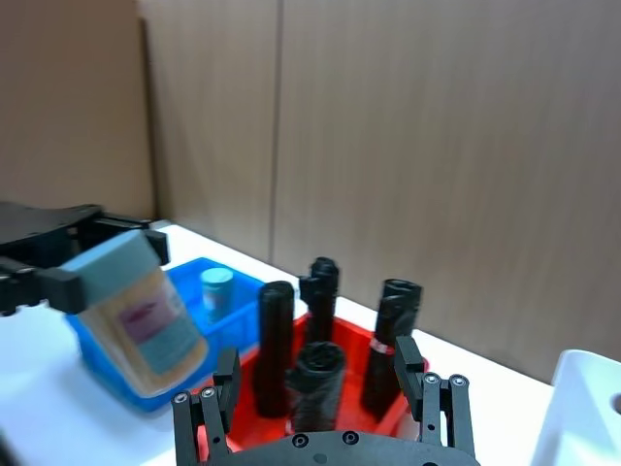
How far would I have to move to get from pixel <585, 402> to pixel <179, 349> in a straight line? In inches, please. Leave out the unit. 18.0
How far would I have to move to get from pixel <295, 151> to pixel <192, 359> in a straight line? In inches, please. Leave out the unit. 21.0
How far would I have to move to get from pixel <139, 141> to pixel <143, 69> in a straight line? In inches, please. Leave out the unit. 6.4
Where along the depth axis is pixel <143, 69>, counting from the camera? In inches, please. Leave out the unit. 34.0
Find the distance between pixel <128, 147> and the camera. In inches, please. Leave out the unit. 34.9
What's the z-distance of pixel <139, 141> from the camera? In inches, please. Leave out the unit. 35.6
